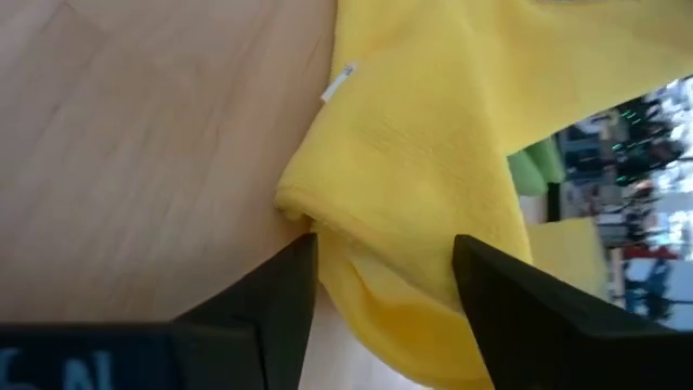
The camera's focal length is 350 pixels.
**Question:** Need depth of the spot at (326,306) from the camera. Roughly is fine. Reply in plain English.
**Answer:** I'd estimate 12 cm.

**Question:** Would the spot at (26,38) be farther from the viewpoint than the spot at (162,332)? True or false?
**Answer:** True.

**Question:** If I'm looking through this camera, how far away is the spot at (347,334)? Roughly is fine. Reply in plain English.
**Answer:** Maybe 13 cm.

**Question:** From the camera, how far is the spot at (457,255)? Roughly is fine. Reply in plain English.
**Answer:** 10 cm or so.

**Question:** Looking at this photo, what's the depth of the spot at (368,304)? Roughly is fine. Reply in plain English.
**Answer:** Looks like 12 cm.

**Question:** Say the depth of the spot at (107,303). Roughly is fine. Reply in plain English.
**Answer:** The depth is 7 cm.

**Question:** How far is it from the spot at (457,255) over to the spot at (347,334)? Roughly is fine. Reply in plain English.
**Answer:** The distance is about 5 cm.

